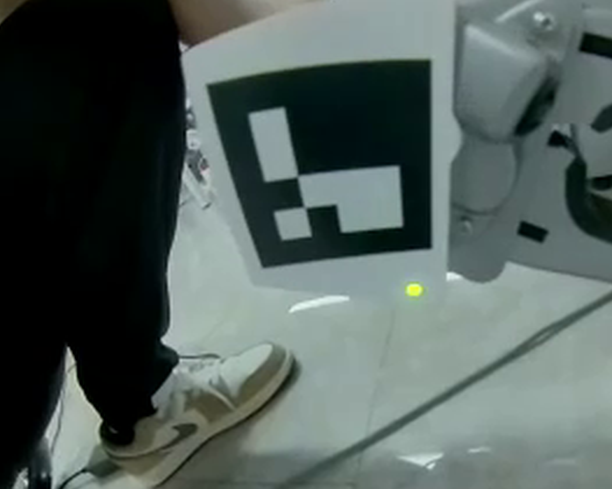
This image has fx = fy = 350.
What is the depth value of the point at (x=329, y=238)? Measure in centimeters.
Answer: 11.8 cm from the camera.
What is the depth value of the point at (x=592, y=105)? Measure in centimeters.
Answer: 9.7 cm from the camera.
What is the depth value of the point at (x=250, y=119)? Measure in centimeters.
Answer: 11.0 cm from the camera.
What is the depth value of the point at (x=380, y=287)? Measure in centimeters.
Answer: 12.0 cm from the camera.
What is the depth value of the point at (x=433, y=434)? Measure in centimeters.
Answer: 25.4 cm from the camera.
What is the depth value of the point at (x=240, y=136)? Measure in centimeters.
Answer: 11.4 cm from the camera.
